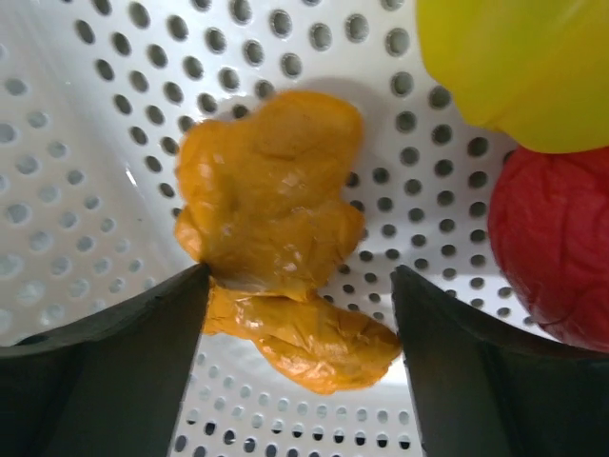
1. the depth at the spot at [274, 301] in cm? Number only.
14.5
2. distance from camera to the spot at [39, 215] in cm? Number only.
12.4
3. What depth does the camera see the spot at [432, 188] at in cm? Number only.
13.1
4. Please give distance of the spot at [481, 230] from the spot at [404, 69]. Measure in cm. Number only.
6.6
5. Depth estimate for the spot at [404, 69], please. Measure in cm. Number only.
10.9
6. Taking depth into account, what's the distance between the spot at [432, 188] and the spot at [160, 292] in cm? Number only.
9.5
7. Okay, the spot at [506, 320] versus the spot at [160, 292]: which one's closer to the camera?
spot at [160, 292]
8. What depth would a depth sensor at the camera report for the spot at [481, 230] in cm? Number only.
13.7
